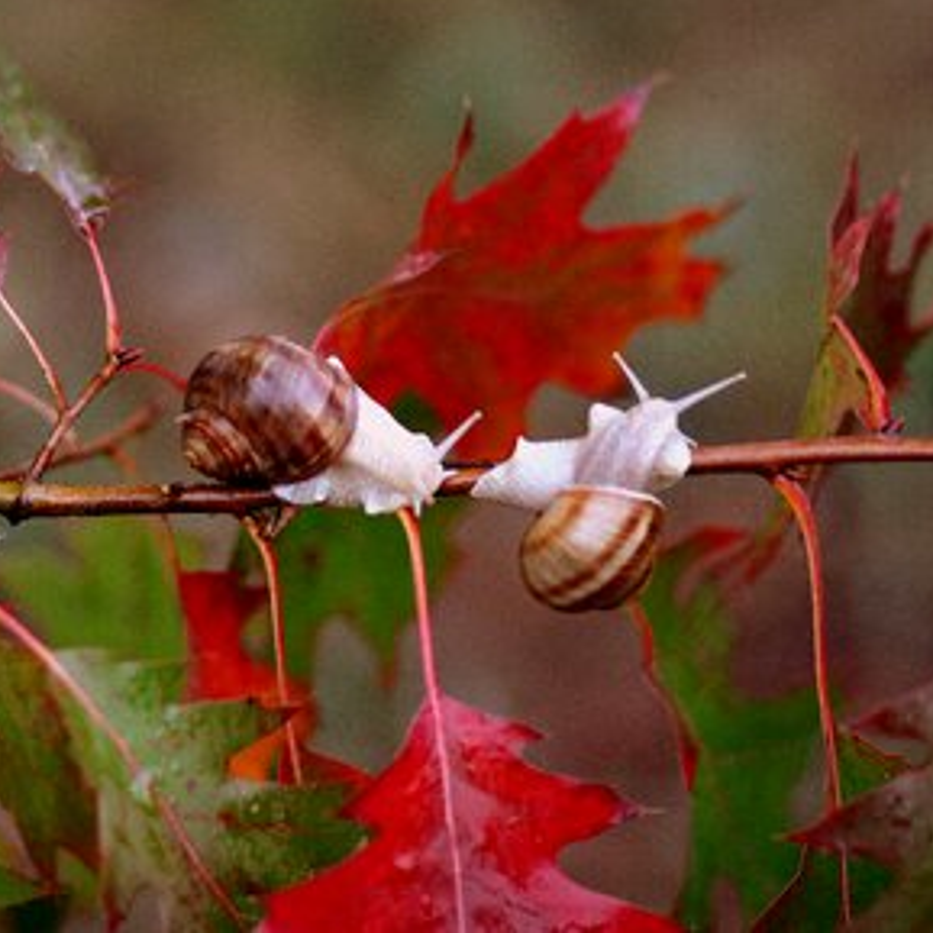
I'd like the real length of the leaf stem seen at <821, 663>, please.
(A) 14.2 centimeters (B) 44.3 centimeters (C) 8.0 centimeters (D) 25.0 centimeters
(C) 8.0 centimeters
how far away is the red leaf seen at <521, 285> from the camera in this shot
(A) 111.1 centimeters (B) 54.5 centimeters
(B) 54.5 centimeters
